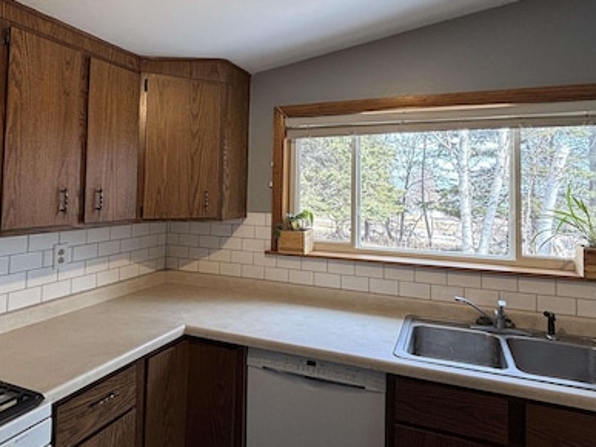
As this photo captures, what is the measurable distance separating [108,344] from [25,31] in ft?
4.07

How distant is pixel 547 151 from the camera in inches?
80.4

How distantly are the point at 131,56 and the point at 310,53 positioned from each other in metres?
0.96

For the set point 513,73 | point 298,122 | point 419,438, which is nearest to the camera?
point 419,438

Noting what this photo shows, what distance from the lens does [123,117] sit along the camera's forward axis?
6.57ft

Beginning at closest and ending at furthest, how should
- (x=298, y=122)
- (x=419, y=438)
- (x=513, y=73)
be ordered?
(x=419, y=438)
(x=513, y=73)
(x=298, y=122)

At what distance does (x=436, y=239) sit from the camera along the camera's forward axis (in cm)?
230

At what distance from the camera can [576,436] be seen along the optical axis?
1429 millimetres

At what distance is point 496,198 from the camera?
7.08 feet

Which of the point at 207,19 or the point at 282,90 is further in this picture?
the point at 282,90

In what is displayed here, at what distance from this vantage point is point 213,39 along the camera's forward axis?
196 centimetres

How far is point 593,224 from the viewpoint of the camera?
2.00 meters

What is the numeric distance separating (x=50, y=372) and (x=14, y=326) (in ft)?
1.81

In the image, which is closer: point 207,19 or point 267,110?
point 207,19

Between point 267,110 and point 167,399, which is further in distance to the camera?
point 267,110

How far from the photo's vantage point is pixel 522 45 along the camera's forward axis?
6.43 ft

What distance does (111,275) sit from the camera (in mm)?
2380

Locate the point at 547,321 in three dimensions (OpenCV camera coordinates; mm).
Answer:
(1125, 425, 1969)

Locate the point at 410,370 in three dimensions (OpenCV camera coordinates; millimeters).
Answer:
(405, 518, 1595)

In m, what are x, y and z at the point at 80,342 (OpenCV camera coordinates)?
(-0.86, 0.46, 1.72)

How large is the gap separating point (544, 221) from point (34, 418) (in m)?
2.21

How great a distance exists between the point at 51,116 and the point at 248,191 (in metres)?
1.18

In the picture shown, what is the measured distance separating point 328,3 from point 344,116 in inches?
27.4
